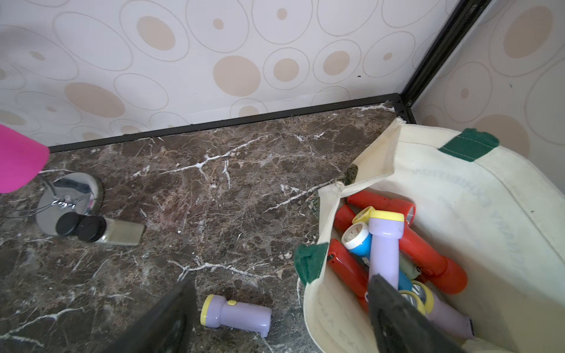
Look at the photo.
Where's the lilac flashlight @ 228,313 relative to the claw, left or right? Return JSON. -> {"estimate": "left"}
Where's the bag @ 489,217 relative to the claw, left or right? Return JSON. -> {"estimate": "right"}
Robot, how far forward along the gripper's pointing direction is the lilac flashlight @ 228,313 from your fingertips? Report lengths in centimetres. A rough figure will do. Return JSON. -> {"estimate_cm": 14}
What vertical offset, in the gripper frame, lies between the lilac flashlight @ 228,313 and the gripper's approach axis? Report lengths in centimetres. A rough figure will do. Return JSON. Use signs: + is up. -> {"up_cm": -27}
